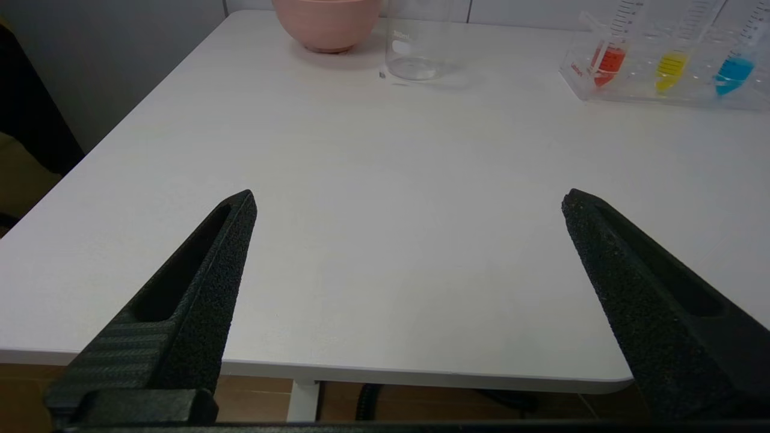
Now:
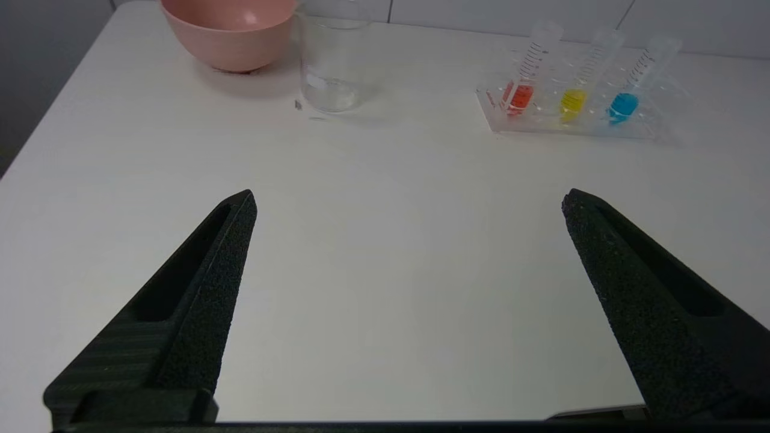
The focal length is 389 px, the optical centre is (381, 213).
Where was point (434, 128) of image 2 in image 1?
[518, 93]
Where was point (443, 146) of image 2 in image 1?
[528, 106]
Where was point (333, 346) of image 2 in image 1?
[418, 257]
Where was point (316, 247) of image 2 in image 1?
[400, 177]
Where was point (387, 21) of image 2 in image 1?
[467, 21]
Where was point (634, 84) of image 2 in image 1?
[746, 42]
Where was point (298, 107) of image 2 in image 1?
[382, 77]
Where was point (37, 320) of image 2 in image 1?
[143, 215]
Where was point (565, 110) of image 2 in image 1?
[663, 75]
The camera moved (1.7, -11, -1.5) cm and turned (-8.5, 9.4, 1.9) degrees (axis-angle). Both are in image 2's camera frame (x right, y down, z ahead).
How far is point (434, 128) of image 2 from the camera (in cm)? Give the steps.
Same point in image 1: (518, 93)
Lens distortion: small
With the camera's turn undone = (518, 93) rotated by (8.5, -9.4, -1.9) degrees = (450, 29)
Parallax in y = 29 - 128 = -99 px
Pixels from centre = 29 - 213 = -184 px
Depth = (focal length × move down - pixels from centre × move ahead) / parallax = (389 × (-11) - (-184) × (-1.5)) / (-99) = (-4279 - 276) / (-99) = -4555 / (-99) = 46.0 cm
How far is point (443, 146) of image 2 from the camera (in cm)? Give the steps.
Same point in image 1: (528, 106)
Lens distortion: small
With the camera's turn undone = (528, 106) rotated by (8.5, -9.4, -1.9) degrees = (460, 44)
Parallax in y = 44 - 146 = -102 px
Pixels from centre = 44 - 213 = -169 px
Depth = (focal length × move down - pixels from centre × move ahead) / parallax = (389 × (-11) - (-169) × (-1.5)) / (-102) = (-4279 - 253.5) / (-102) = -4532.5 / (-102) = 44.4 cm
